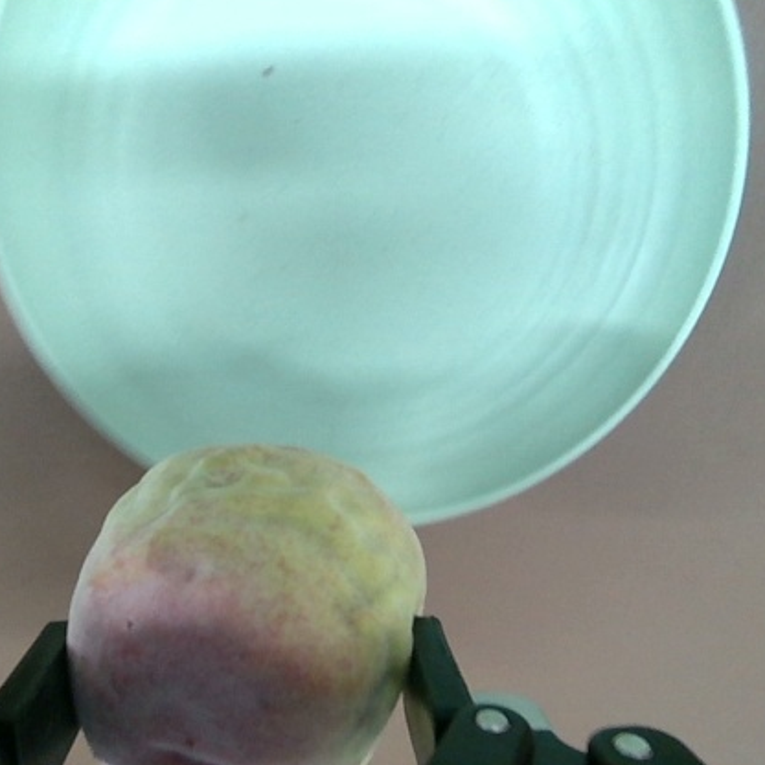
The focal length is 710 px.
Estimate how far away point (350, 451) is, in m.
0.259
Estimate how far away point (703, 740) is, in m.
0.294
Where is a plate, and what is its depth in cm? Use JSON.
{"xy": [385, 208], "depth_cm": 22.5}
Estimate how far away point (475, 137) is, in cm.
21.2
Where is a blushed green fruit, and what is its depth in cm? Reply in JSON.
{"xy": [251, 594], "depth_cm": 12.4}
